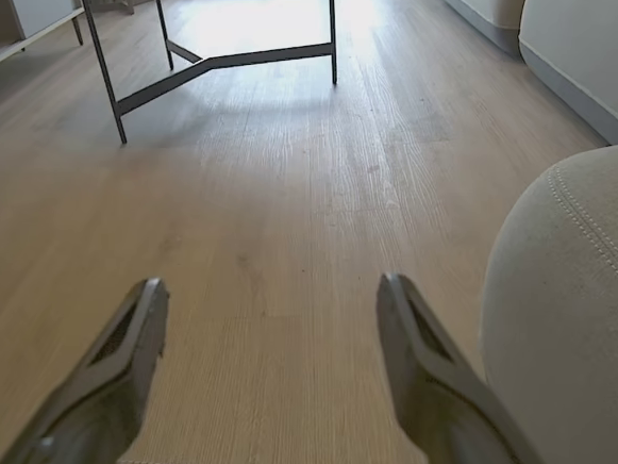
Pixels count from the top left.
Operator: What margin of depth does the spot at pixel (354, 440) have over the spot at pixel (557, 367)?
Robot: 235 millimeters, approximately.
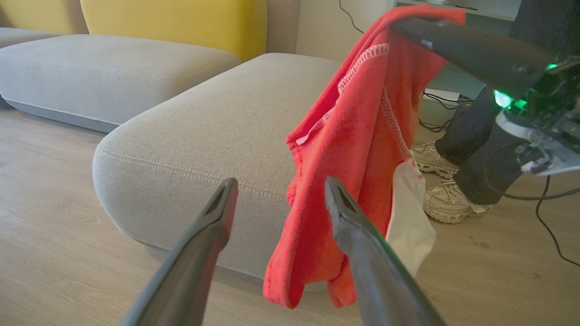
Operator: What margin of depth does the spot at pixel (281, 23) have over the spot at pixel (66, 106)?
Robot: 400 millimeters, approximately.
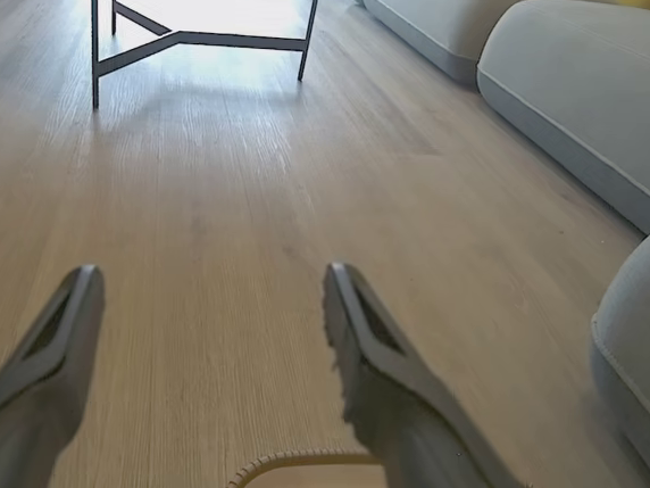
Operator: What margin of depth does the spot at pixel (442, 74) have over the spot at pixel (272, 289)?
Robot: 1110 millimeters, approximately.
